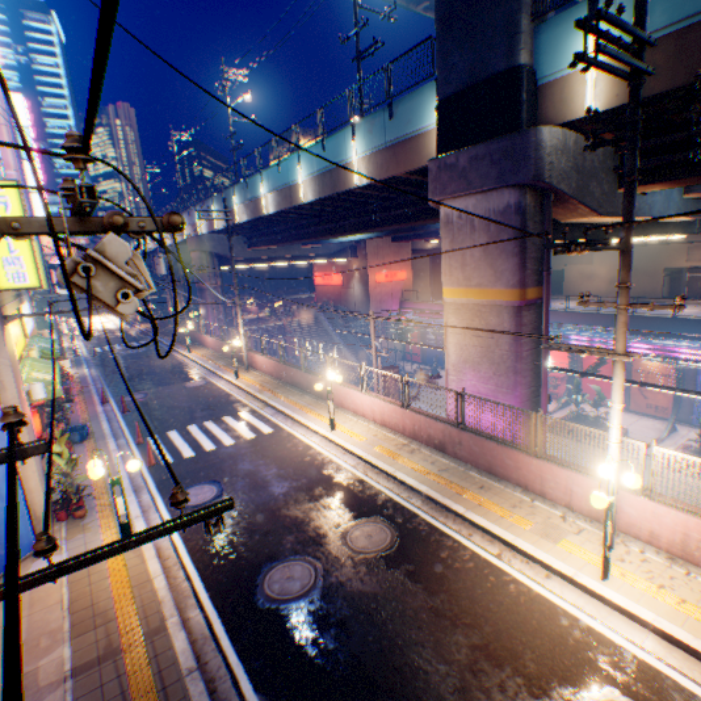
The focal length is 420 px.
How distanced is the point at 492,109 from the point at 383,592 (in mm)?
12299

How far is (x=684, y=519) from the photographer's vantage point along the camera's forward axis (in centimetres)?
779

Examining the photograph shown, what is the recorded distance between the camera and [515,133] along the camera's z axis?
1090 cm

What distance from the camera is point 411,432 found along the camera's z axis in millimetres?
14430

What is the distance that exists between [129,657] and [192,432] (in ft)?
35.4

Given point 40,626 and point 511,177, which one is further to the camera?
point 511,177

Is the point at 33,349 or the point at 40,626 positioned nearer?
the point at 40,626

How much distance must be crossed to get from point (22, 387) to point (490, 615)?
1193 cm

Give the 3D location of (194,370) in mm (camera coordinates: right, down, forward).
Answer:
(-10165, 1347, 28279)

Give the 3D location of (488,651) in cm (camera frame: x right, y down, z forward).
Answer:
(230, 496, 680)

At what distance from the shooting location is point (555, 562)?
8.27m

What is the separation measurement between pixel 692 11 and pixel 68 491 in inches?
710

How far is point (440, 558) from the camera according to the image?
9.02 metres

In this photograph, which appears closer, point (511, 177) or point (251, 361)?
point (511, 177)

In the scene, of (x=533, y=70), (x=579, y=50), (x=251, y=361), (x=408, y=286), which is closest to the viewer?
(x=579, y=50)

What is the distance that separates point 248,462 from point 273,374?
9.99 meters

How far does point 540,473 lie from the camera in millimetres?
10346

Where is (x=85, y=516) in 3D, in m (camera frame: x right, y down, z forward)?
(-7.03, 4.44, 11.62)

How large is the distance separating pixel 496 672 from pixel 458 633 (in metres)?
0.86

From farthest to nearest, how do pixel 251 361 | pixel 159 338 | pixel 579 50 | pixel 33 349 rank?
pixel 159 338 → pixel 251 361 → pixel 33 349 → pixel 579 50

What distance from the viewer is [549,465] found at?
397 inches

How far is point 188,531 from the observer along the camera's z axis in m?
10.9

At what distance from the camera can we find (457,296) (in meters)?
13.7
